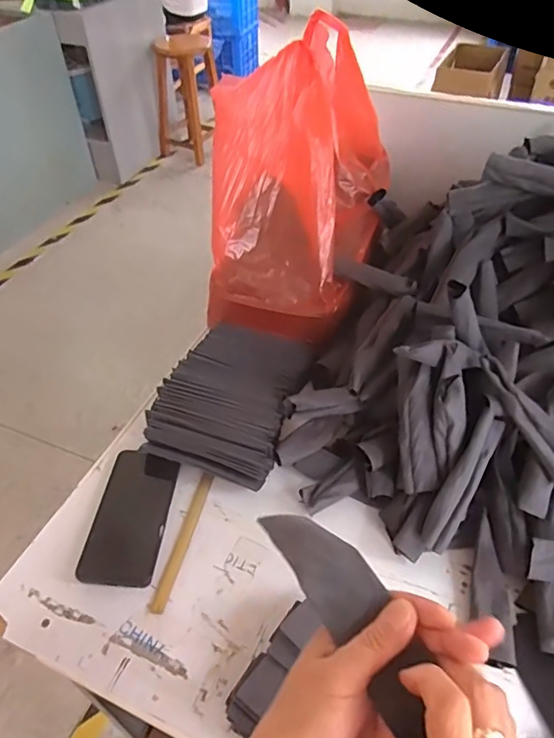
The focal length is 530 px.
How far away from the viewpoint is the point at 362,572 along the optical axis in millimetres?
336

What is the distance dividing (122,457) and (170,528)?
0.117 metres

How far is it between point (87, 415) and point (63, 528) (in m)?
1.199

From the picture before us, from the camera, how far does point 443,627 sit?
0.985ft

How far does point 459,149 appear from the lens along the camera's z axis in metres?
0.940

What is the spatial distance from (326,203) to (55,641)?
0.567 metres

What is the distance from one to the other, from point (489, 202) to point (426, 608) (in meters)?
0.540

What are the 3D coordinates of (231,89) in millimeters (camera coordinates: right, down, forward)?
(-55, -340, 650)

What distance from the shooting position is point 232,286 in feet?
2.367

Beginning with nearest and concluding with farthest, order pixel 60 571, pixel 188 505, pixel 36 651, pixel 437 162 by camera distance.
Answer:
pixel 36 651
pixel 60 571
pixel 188 505
pixel 437 162

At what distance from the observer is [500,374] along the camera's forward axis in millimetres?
544

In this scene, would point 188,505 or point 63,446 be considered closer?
point 188,505

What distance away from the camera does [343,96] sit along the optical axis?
2.410 feet

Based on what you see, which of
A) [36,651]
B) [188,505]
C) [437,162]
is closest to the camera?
[36,651]

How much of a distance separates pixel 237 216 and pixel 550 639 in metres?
0.589

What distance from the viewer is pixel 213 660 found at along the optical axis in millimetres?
498

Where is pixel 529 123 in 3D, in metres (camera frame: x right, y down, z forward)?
(0.401, -0.389, 0.846)

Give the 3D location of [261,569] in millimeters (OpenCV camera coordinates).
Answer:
(-17, 213, 558)

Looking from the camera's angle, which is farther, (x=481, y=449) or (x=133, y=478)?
(x=133, y=478)

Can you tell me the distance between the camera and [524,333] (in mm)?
597

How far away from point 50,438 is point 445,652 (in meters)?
1.490

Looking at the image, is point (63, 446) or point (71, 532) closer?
point (71, 532)

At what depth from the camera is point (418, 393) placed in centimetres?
55.7
